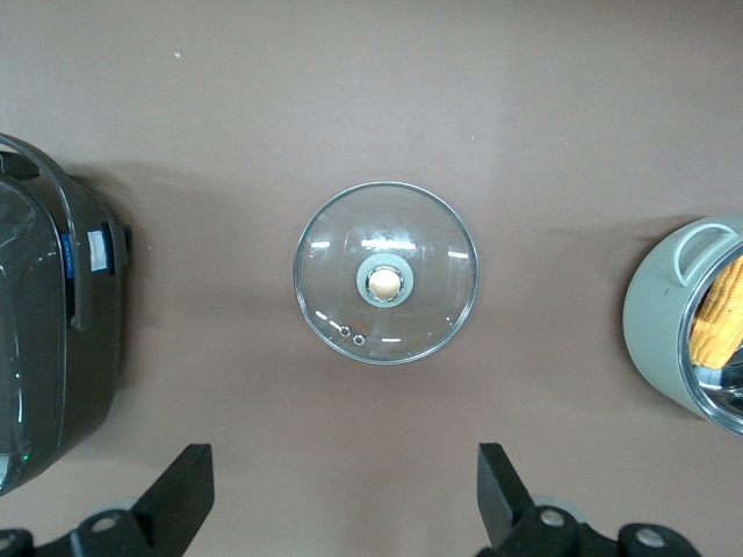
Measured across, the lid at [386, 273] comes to 24cm.
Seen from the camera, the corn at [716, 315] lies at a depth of 50cm.
